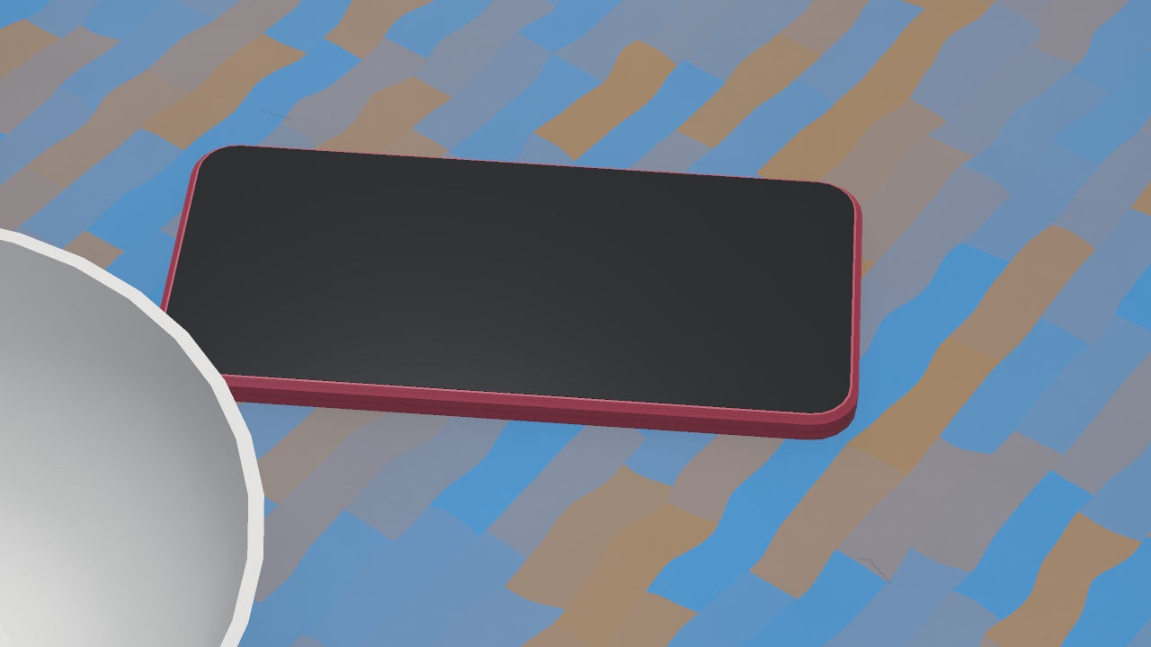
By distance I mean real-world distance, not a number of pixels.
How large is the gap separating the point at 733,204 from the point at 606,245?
0.105 feet

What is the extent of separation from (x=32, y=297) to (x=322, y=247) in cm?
8.3

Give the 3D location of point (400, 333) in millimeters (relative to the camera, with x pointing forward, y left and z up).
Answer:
(686, 38, -2)

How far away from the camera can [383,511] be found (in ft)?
2.172

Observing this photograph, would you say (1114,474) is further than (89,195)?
No

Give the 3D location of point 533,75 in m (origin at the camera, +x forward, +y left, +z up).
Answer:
(0.755, 0.010, 0.060)

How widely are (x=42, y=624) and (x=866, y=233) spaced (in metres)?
0.212

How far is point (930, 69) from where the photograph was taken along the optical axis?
758 millimetres

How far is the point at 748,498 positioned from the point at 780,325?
4.4 centimetres

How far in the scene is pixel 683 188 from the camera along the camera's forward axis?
0.718 meters

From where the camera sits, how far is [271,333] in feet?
2.248

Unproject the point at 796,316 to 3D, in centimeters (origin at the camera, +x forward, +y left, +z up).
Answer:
(69.1, -4.9, 0.1)

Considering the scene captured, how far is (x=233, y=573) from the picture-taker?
0.593m

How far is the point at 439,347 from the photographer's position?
68.3 centimetres

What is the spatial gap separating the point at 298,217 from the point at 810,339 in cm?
12.0

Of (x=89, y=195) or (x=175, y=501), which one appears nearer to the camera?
(x=175, y=501)

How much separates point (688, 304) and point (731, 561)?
2.64 inches

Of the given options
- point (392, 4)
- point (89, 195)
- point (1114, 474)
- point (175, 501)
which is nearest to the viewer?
point (175, 501)

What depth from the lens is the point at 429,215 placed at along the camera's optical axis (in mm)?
711

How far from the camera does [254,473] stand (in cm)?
59.7

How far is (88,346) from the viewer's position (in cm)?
63.8

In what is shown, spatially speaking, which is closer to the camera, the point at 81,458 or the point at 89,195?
the point at 81,458

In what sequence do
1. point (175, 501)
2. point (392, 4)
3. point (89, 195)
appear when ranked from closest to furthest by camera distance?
point (175, 501) → point (89, 195) → point (392, 4)
